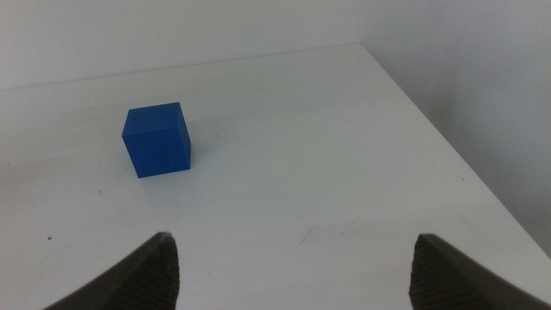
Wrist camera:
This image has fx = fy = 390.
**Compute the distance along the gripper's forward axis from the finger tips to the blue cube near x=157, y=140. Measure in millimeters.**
244 mm

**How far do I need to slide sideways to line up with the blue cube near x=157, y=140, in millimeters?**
left: 116 mm

